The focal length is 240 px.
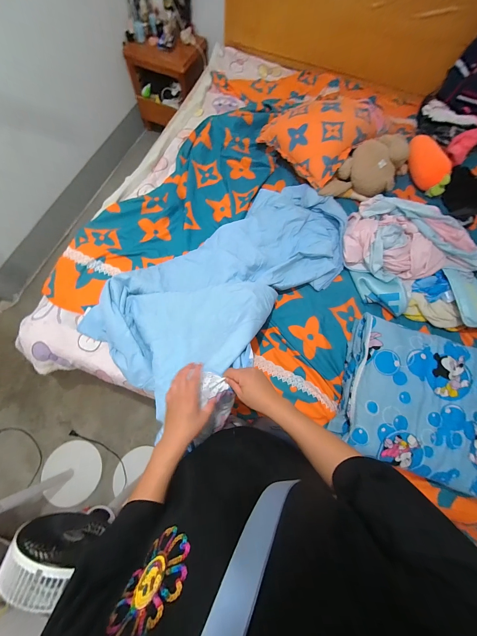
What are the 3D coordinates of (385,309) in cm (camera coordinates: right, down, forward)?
(61.2, -3.7, 99.0)

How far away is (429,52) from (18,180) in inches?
95.94

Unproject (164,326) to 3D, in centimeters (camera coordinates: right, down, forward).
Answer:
(-26.6, 3.1, 85.6)

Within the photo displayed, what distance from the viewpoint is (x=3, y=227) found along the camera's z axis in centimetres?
139.6

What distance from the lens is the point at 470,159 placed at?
1232 millimetres

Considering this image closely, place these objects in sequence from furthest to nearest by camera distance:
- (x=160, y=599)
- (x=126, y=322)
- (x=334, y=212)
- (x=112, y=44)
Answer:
(x=112, y=44), (x=334, y=212), (x=126, y=322), (x=160, y=599)

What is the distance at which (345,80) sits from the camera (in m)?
1.51

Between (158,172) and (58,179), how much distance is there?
89.9 cm

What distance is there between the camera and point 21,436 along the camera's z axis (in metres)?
1.26

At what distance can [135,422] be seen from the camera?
4.329ft

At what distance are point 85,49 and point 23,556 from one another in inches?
94.43

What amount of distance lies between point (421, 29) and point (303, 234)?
1448 millimetres

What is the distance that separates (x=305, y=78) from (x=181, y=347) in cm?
190.8

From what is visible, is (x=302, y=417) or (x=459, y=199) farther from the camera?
(x=459, y=199)

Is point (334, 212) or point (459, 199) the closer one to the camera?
point (334, 212)

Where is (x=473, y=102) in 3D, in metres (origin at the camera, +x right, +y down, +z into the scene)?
(1.220, -1.121, 1.233)

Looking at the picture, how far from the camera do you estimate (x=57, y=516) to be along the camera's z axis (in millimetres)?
605

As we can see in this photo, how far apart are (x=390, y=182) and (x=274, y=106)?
2.717 ft

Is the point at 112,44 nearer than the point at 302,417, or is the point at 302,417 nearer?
the point at 302,417

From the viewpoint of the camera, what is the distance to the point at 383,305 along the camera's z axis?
3.245 ft

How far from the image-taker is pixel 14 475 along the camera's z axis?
1.21m

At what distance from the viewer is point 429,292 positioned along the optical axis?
97.5 centimetres

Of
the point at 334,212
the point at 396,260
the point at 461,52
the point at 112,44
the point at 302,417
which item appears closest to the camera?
the point at 302,417
